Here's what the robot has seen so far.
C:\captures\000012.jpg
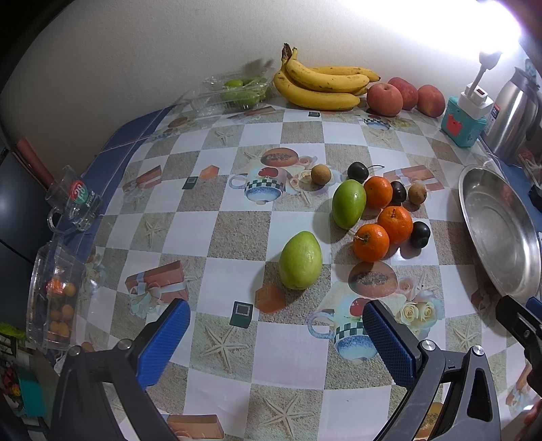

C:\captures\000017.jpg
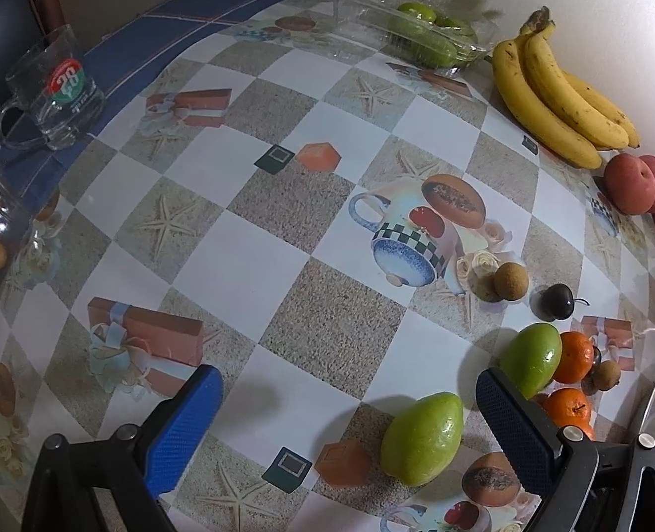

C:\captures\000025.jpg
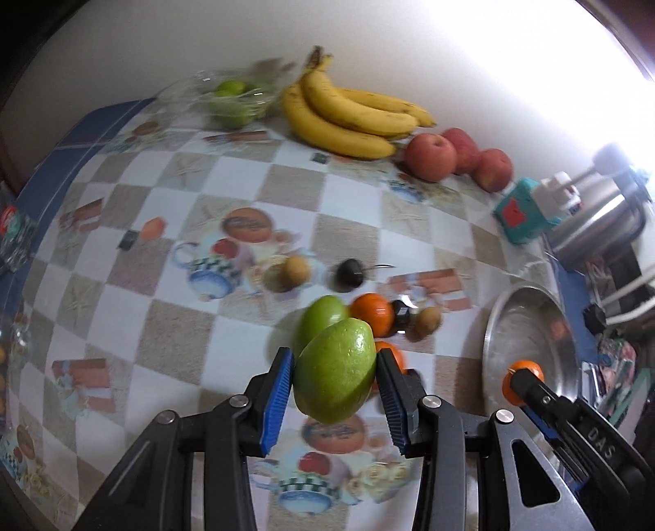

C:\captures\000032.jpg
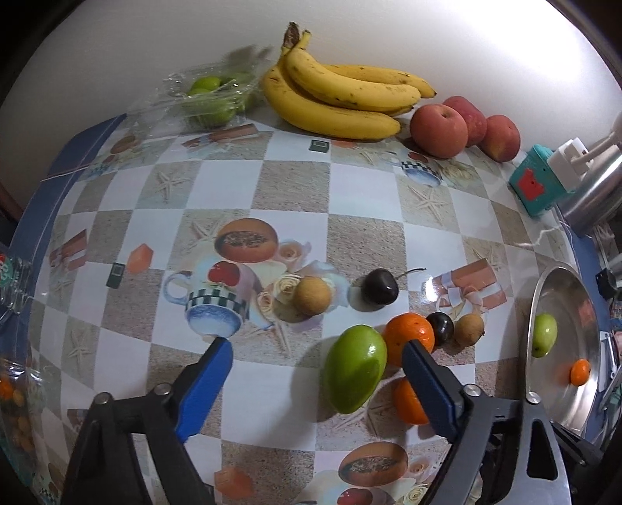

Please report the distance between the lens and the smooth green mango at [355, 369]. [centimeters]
Around 12.7 cm
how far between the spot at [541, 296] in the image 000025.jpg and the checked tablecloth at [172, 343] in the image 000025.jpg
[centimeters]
Around 42.9 cm
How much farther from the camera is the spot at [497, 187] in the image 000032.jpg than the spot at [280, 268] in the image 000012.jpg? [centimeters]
6.0 cm
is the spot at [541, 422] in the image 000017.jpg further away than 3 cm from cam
Yes
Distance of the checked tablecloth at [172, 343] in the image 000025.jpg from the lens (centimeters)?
Around 17.6 cm
